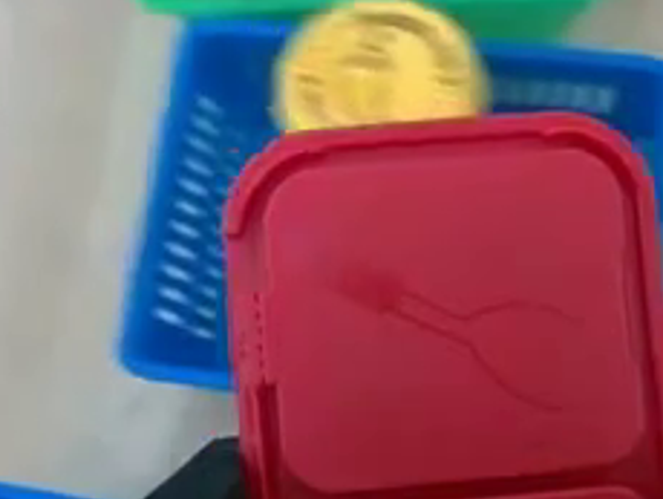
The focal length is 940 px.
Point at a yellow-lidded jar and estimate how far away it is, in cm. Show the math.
Pixel: (379, 67)
Endpoints: (274, 69), (475, 53)
Apparent size = sqrt((475 - 274)^2 + (69 - 53)^2) = 202 px
Actual size: about 4.8 cm
Depth = focal length * actual size / apparent size = 940 * 4.8 / 202 = 22.3 cm
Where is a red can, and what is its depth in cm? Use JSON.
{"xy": [459, 419], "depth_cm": 9.4}
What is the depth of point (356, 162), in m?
0.097
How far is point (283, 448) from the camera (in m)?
0.094
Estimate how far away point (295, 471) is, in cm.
9.4
